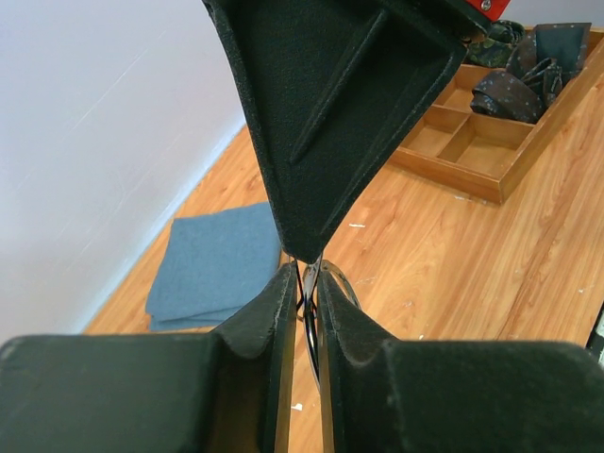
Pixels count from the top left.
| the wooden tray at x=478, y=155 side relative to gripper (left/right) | right |
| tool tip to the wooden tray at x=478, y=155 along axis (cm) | 32.5 |
